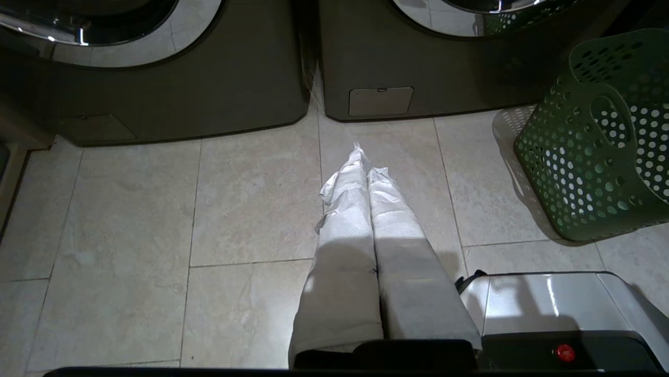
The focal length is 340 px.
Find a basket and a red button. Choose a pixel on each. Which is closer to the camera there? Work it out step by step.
Basket: pixel (590, 152), depth ≈ 66.1 cm
Red button: pixel (565, 353), depth ≈ 52.1 cm
Comparison: 52.1 < 66.1
Closer to the camera: red button
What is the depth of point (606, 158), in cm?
63.0
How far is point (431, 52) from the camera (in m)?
0.764
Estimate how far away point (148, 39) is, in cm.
64.3
